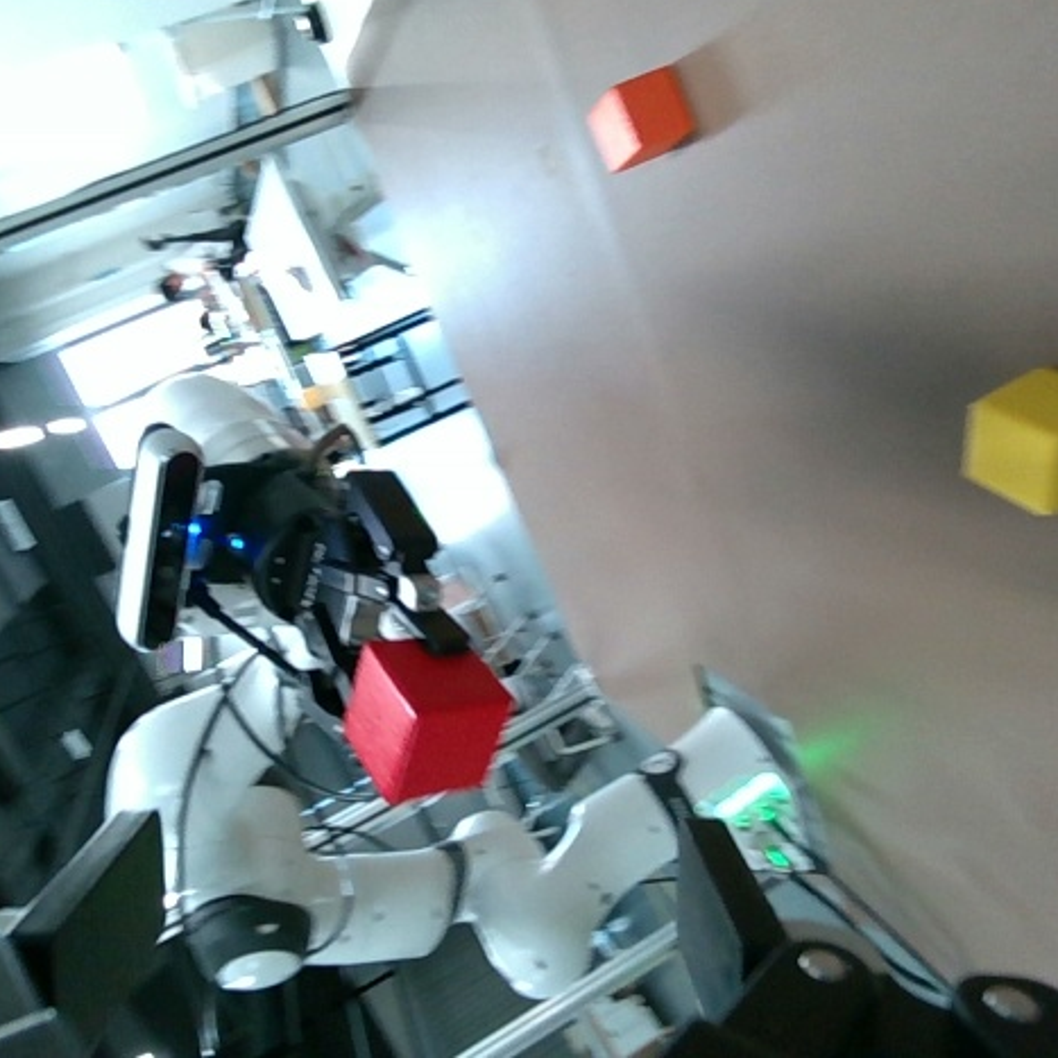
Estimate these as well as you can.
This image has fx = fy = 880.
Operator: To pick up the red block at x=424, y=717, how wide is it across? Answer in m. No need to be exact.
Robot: Maybe 0.08 meters.
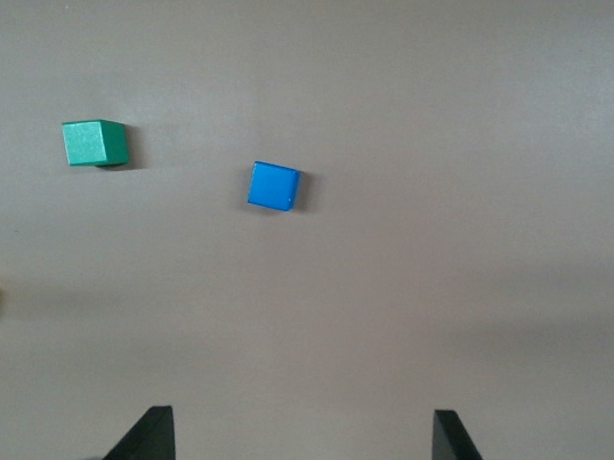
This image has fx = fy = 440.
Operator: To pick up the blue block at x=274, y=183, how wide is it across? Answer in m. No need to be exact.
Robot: Maybe 0.05 meters.
